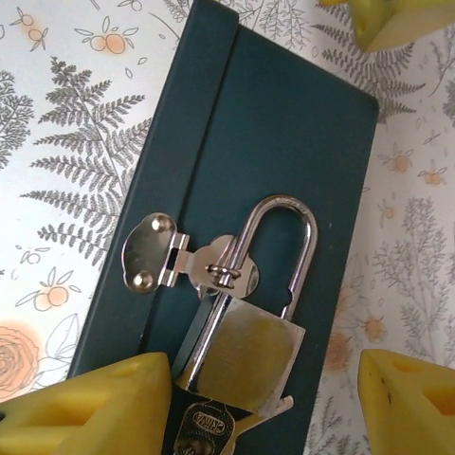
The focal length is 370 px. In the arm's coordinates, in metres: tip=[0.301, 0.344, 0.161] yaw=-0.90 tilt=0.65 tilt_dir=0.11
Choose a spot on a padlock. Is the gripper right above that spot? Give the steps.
Padlock: pixel (248, 352)
Spot straight below the gripper: (245, 355)
Offset right in the picture ~ 0.001 m
Offset up in the picture ~ 0.002 m
Picture right, in the arm's axes = (cos(yaw), sin(yaw)) = (cos(-0.90), sin(-0.90)) = (0.622, -0.783)
Picture up, in the arm's axes = (-sin(yaw), cos(yaw)) = (0.783, 0.622)
Move = offset right * picture right + offset up * picture up = 0.001 * (0.622, -0.783) + 0.002 * (0.783, 0.622) = (0.002, 0.000) m
Target = tip + move = (0.301, 0.344) + (0.002, 0.000) = (0.303, 0.344) m
Length of the move = sqrt(0.002**2 + 0.000**2) = 0.002 m
Lined up (within 0.02 m)? 0.002 < 0.02, so yes
